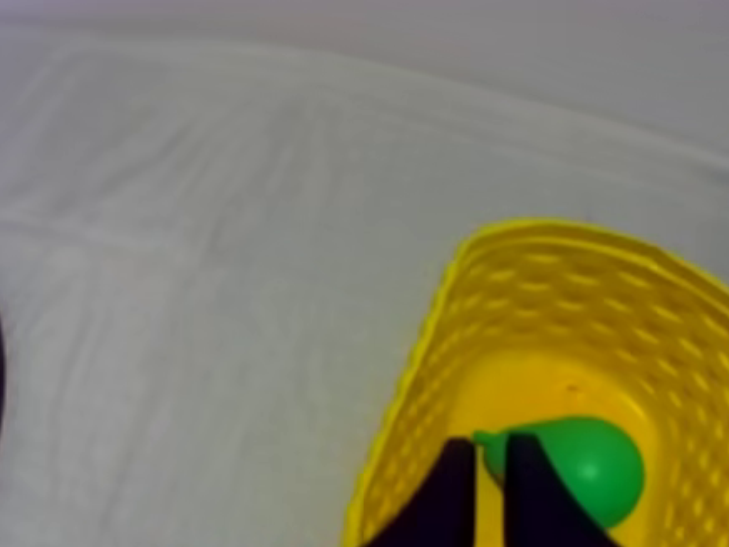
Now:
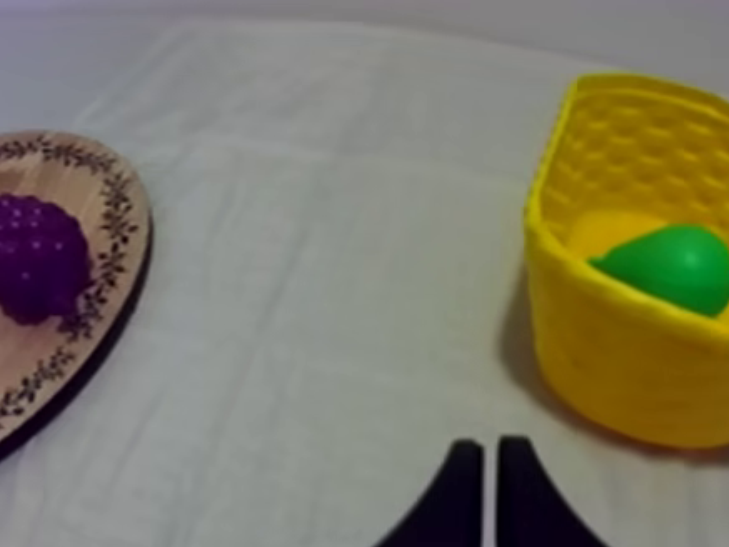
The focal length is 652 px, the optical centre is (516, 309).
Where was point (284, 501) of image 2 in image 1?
out of view
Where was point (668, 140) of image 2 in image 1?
[592, 288]
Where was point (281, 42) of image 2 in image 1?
[172, 69]
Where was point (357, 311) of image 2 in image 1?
[204, 504]
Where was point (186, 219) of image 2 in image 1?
[36, 358]
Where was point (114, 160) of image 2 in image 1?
out of view
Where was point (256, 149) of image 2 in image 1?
[117, 249]
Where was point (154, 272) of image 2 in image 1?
[4, 436]
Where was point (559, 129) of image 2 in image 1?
[418, 351]
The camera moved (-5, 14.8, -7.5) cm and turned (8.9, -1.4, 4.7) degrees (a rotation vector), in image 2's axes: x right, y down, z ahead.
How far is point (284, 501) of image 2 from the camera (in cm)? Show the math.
Match in image 1: out of view, so can't triangulate
Estimated depth: about 25.7 cm
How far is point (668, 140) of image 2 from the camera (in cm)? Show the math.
Match in image 1: (592, 288)
Lens distortion: too large to triangulate
Estimated depth: about 40.6 cm
